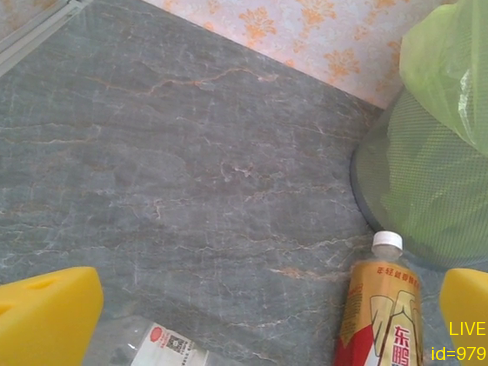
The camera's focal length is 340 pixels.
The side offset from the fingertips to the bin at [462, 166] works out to 178 millimeters right.
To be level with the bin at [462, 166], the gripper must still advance 216 millimeters.
